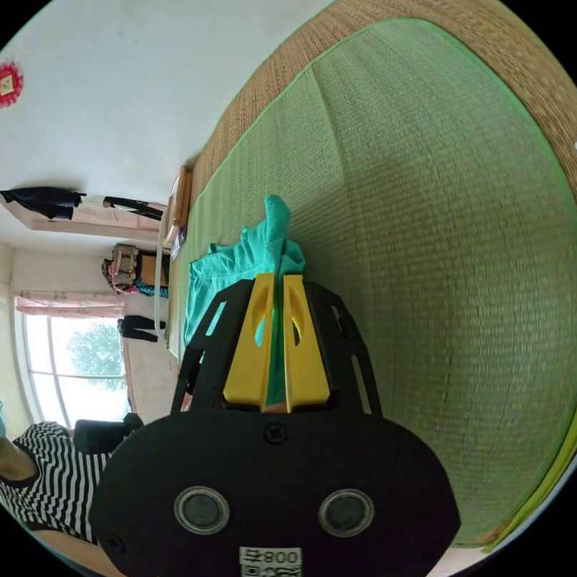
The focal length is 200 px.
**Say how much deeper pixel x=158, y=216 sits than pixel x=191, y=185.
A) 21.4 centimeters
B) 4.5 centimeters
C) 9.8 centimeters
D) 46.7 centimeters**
D)

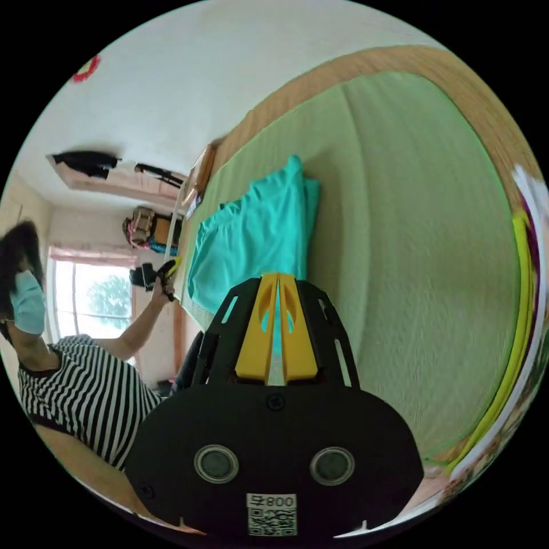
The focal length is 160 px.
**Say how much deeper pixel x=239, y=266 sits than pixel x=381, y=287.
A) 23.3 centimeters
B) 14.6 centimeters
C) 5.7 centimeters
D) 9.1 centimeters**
A)

